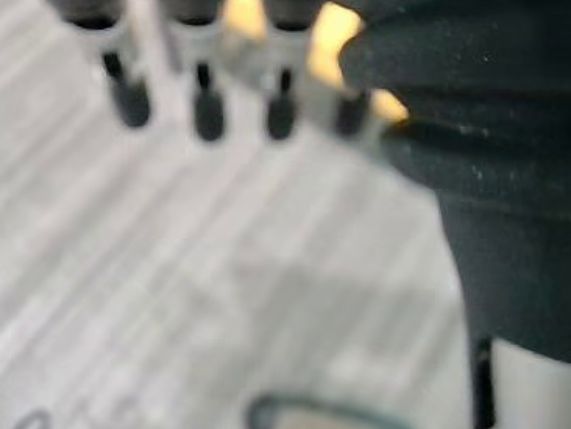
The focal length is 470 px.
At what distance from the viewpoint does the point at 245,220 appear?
1.852ft

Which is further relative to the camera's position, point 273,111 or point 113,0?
point 273,111

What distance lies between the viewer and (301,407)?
482 mm

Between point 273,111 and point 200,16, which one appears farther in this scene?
point 273,111

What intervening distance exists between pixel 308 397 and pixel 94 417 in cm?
22.0

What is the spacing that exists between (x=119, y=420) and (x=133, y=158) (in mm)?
311

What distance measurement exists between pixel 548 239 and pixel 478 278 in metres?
0.014

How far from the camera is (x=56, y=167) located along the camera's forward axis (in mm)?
572

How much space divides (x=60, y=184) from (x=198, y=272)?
0.213 metres

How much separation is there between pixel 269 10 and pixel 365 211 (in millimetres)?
476

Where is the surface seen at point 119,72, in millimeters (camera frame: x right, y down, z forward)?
(-52, -45, 145)

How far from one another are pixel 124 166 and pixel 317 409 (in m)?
0.366

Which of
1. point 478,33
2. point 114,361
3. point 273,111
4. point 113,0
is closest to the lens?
point 478,33

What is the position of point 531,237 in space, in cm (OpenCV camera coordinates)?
(3.3, 0.3, 6.8)

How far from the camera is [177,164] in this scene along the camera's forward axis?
1.932ft

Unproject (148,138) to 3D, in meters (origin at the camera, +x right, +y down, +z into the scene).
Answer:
(-0.178, -0.100, 0.601)

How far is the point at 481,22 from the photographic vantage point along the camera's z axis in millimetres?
57

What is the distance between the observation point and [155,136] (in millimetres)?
603

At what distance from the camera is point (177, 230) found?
0.552m

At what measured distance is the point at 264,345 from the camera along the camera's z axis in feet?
1.656

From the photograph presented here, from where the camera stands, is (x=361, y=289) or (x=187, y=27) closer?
(x=187, y=27)

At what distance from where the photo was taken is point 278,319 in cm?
51.9

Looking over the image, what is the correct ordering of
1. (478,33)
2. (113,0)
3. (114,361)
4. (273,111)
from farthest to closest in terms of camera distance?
(114,361) → (273,111) → (113,0) → (478,33)
